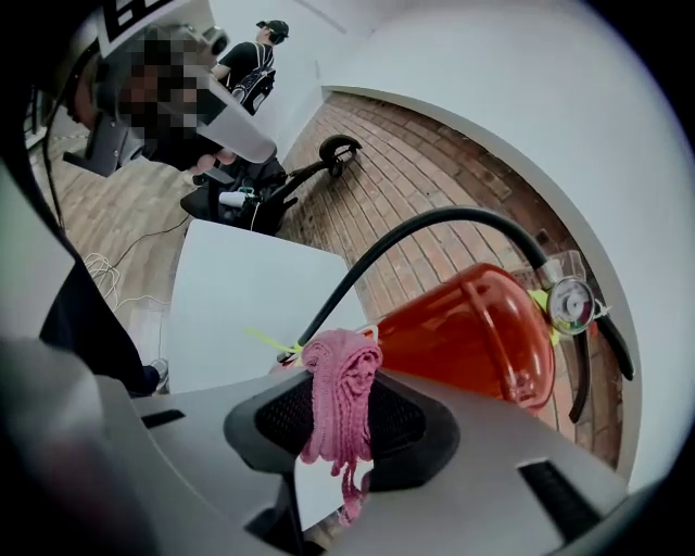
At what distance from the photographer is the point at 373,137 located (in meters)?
0.709

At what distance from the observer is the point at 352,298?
2.137 feet

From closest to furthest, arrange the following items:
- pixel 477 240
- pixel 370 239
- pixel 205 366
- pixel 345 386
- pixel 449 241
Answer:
pixel 345 386 < pixel 205 366 < pixel 477 240 < pixel 449 241 < pixel 370 239

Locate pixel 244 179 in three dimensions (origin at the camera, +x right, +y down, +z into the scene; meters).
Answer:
(-0.576, -0.628, 0.778)

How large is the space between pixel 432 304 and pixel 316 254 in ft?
1.874

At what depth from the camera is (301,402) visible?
0.075 metres

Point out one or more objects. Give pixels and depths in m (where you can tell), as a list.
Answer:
- pink cloth (339,380): 0.078 m
- black handle (620,348)
- pressure gauge (570,304)

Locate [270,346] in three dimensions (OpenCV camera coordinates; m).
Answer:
(-0.169, 0.140, 0.354)

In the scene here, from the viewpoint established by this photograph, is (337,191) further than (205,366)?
Yes

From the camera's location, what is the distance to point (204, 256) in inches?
13.20

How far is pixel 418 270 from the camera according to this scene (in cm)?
51.7

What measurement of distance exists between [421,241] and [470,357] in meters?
0.517

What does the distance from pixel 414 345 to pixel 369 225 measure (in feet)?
2.148

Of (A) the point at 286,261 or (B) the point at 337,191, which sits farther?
(B) the point at 337,191

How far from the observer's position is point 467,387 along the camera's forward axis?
7.3 cm

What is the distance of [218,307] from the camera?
313 mm

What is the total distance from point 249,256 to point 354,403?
46.8cm

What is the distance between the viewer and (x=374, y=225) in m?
0.665
